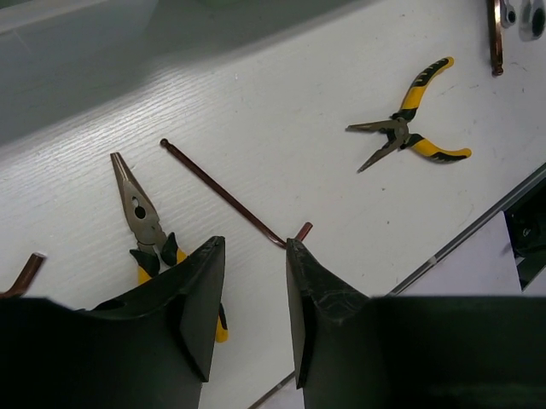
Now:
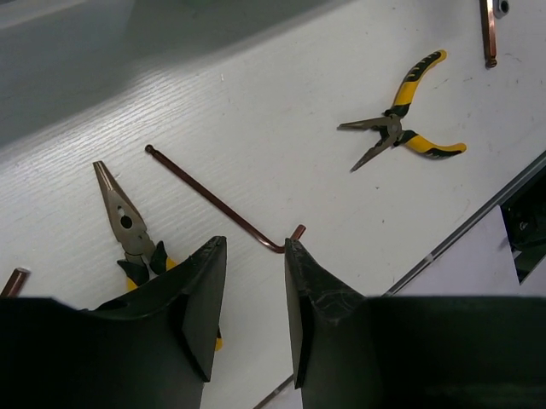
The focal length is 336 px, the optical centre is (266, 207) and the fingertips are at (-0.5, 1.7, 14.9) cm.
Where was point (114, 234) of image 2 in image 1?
[128, 224]
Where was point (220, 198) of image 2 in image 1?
[231, 193]
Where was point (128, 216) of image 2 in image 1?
[142, 207]
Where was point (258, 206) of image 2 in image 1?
[266, 202]
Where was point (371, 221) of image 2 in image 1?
[376, 221]
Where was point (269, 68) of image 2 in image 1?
[281, 69]
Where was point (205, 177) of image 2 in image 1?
[216, 172]
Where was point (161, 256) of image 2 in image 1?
[172, 247]
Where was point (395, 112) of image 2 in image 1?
[402, 116]
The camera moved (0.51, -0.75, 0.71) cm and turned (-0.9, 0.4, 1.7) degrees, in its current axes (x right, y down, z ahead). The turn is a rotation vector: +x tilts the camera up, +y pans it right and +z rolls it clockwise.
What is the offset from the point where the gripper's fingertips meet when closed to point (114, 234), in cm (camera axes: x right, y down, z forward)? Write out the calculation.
Match in image 1: (128, 224)
Lens distortion: small
Corrected for the turn = (128, 224) rotated by (0.9, -0.4, -1.7) degrees = (126, 223)
Shift in x = 126 - 114 = 12 px
Pixels from centre = 126 - 266 = -140 px
Depth = (focal length * move right - pixels from centre * move ahead) / shift = (336 * 0.51 - (-140) * 0.71) / 12 = (171.36 - (-99.4)) / 12 = 270.76 / 12 = 22.6 cm
Right of the camera = (x - centre x) * depth / focal length = (114 - 266) * 22.6 / 336 = -10.2 cm
Down from the camera = (y - centre y) * depth / focal length = (234 - 207) * 22.6 / 336 = 1.8 cm
From the fingertips = (right, down, depth) - fingertips = (-10.2, 1.8, 22.6) - (-0.5, 1.7, 14.9) = (-9.7, 0.1, 7.7) cm
Between the fingers? no
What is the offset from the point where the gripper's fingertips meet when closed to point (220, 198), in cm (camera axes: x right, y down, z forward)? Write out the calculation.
Match in image 1: (231, 193)
Lens distortion: small
Corrected for the turn = (231, 193) rotated by (0.9, -0.4, -1.7) degrees = (228, 189)
Shift in y = 189 - 198 = -9 px, too small to triangulate
Estimated depth ~ 26.7 cm
Right of the camera = (x - centre x) * depth / focal length = (220 - 266) * 26.7 / 336 = -3.7 cm
Down from the camera = (y - centre y) * depth / focal length = (198 - 207) * 26.7 / 336 = -0.7 cm
From the fingertips = (right, down, depth) - fingertips = (-3.7, -0.7, 26.7) - (-0.5, 1.7, 14.9) = (-3.2, -2.4, 11.8) cm
Between the fingers? no
